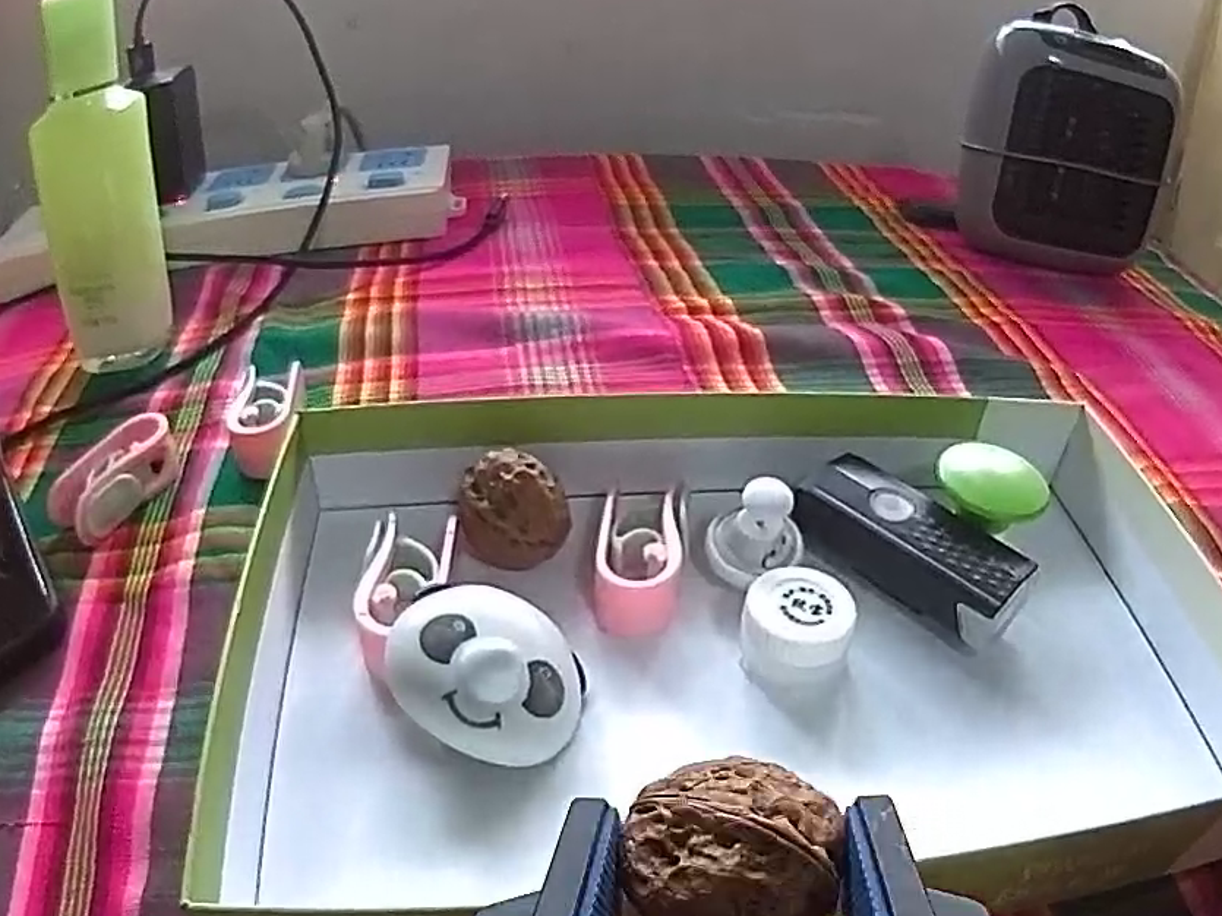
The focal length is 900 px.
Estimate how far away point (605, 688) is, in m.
0.211
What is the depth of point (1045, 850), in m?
0.157
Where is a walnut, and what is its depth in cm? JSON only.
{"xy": [735, 853], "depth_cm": 10.7}
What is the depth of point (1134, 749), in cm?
21.6
